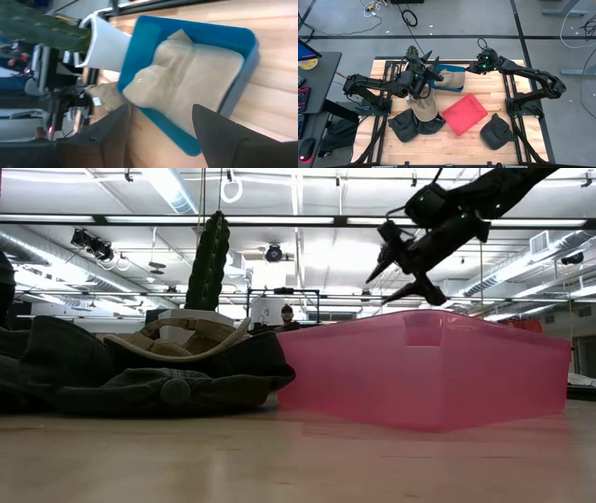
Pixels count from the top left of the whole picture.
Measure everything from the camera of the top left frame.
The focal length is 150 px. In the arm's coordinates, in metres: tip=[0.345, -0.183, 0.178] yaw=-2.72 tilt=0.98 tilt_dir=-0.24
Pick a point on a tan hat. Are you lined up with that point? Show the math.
Tan hat: at (195, 80)
Going straight down, the gripper lands at: (247, 111)
Gap right in the image ≈ -0.039 m
Gap up in the image ≈ 0.044 m
Image right, in the arm's axes = (cos(yaw), sin(yaw)) = (cos(-2.72), sin(-2.72)) = (-0.912, -0.409)
Image up, in the arm's axes = (-sin(yaw), cos(yaw)) = (0.409, -0.912)
Move = gap right · image right + gap up · image up = -0.039 · (-0.912, -0.409) + 0.044 · (0.409, -0.912) = (0.054, -0.024) m
New position = tip + move = (0.345, -0.183) + (0.054, -0.024) = (0.399, -0.207) m
Length of the move = √(0.054² + (-0.024)²) = 0.059 m
Lined up (within 0.02 m)? 0.059 ≥ 0.02, so no
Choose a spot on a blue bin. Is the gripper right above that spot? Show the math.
Blue bin: at (200, 26)
Going straight down, the gripper lands at: (247, 111)
Gap right in the image ≈ -0.030 m
Gap up in the image ≈ 0.128 m
Image right, in the arm's axes = (cos(yaw), sin(yaw)) = (cos(-2.72), sin(-2.72)) = (-0.912, -0.409)
Image up, in the arm's axes = (-sin(yaw), cos(yaw)) = (0.409, -0.912)
Move = gap right · image right + gap up · image up = -0.030 · (-0.912, -0.409) + 0.128 · (0.409, -0.912) = (0.080, -0.104) m
New position = tip + move = (0.345, -0.183) + (0.080, -0.104) = (0.425, -0.287) m
Length of the move = √(0.080² + (-0.104)²) = 0.131 m
Lined up (within 0.02 m)? 0.131 ≥ 0.02, so no
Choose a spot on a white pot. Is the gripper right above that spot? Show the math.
White pot: at (105, 42)
Going straight down, the gripper lands at: (247, 111)
Gap right in the image ≈ -0.240 m
Gap up in the image ≈ 0.159 m
Image right, in the arm's axes = (cos(yaw), sin(yaw)) = (cos(-2.72), sin(-2.72)) = (-0.912, -0.409)
Image up, in the arm's axes = (-sin(yaw), cos(yaw)) = (0.409, -0.912)
Move = gap right · image right + gap up · image up = -0.240 · (-0.912, -0.409) + 0.159 · (0.409, -0.912) = (0.284, -0.047) m
New position = tip + move = (0.345, -0.183) + (0.284, -0.047) = (0.629, -0.230) m
Length of the move = √(0.284² + (-0.047)²) = 0.288 m
Lined up (within 0.02 m)? 0.288 ≥ 0.02, so no
